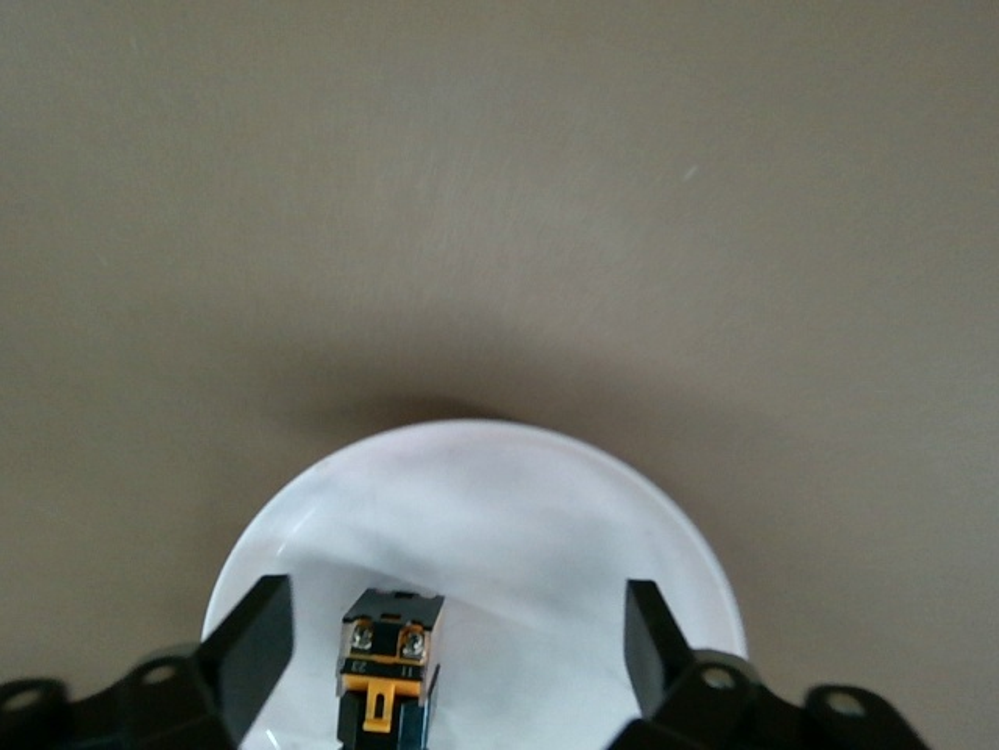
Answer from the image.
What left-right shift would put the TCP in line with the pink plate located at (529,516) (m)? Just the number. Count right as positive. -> 0.020
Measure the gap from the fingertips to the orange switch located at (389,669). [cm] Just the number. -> 3.9
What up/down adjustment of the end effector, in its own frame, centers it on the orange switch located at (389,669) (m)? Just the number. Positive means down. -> 0.029
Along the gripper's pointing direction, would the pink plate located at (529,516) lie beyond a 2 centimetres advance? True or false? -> true
